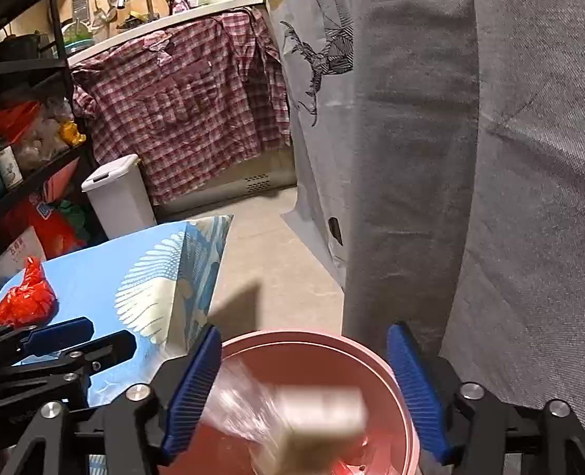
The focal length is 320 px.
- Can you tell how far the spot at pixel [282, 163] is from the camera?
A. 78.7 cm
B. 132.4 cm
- B
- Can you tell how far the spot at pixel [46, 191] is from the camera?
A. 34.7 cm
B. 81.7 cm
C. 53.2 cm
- B
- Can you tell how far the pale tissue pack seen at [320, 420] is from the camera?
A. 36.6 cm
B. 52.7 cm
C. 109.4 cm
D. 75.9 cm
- A
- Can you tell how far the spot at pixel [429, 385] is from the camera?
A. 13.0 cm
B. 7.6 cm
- B
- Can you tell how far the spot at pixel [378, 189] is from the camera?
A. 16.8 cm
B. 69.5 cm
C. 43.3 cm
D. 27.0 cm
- D
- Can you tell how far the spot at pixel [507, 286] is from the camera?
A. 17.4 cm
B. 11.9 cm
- A
